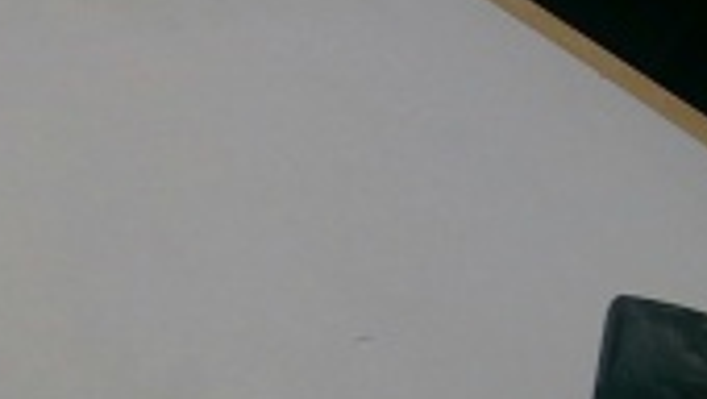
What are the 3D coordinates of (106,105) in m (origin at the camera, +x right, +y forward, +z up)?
(-0.075, 0.270, 0.029)

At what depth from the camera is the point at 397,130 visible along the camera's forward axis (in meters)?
0.334

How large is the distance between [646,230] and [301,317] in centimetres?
16.4

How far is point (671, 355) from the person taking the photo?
0.089 m

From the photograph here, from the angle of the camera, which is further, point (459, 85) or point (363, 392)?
point (459, 85)

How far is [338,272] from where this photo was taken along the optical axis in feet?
0.835

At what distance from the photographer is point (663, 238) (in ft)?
1.141

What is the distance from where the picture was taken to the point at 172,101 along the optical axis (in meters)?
0.289

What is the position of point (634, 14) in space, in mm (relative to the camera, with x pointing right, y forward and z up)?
(486, 1818, 327)

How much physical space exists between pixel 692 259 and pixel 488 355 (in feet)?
0.404

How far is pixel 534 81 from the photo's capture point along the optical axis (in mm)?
420

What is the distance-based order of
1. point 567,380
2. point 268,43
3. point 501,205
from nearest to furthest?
point 567,380
point 501,205
point 268,43

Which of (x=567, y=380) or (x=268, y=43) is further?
(x=268, y=43)

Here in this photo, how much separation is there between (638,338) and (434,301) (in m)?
0.169

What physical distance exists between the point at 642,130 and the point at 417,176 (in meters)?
0.148

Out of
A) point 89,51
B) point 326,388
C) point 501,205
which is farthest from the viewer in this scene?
point 501,205

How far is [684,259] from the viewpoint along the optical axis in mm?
343

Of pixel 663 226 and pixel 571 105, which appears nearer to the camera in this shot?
pixel 663 226

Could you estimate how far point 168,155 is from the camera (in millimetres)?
264

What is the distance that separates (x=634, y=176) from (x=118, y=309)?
9.37 inches

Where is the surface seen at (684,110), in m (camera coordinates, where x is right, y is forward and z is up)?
(0.167, 0.530, 0.045)

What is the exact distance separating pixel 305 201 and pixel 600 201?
0.127 metres

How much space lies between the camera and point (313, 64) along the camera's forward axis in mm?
350
